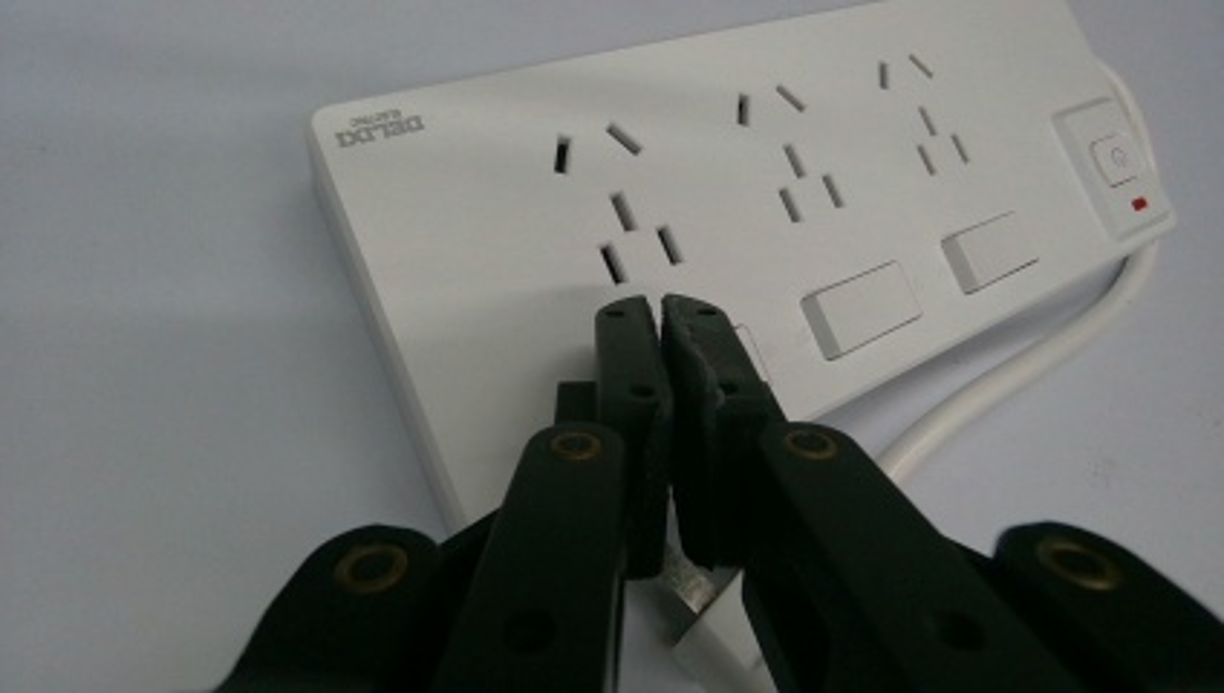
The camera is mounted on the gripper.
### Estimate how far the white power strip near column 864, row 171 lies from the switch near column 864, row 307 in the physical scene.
3.3 cm.

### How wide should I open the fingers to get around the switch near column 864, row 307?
1.3 cm.

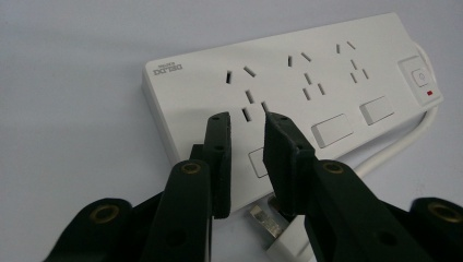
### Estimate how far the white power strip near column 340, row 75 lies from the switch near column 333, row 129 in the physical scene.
4.0 cm.

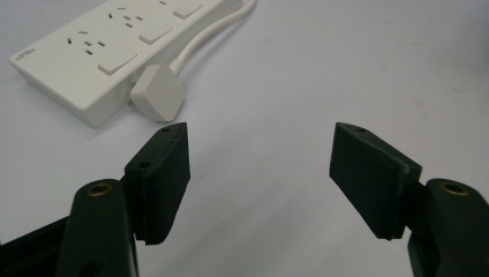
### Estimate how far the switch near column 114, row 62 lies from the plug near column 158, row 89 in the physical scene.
4.8 cm.

